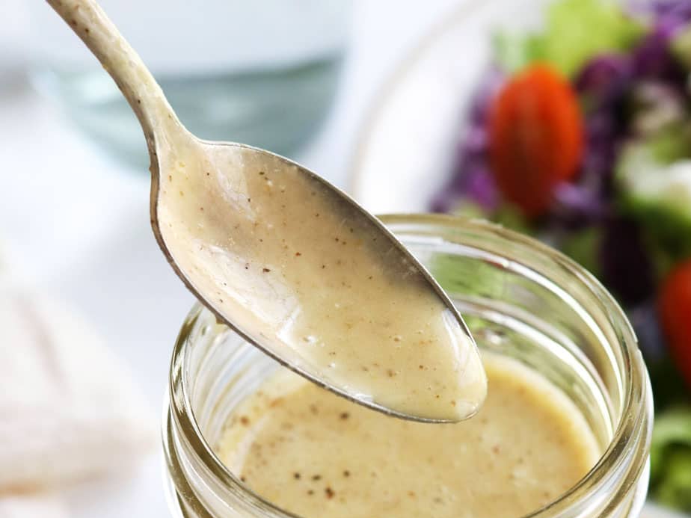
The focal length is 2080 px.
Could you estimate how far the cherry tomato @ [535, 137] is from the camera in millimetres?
Estimated at 431 mm.
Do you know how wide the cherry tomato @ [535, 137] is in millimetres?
Just about 20 mm.
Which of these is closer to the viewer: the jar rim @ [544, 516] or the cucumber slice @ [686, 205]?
The closer one is the jar rim.
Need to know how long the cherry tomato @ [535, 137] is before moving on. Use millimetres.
I make the cherry tomato @ [535, 137] about 31 mm.
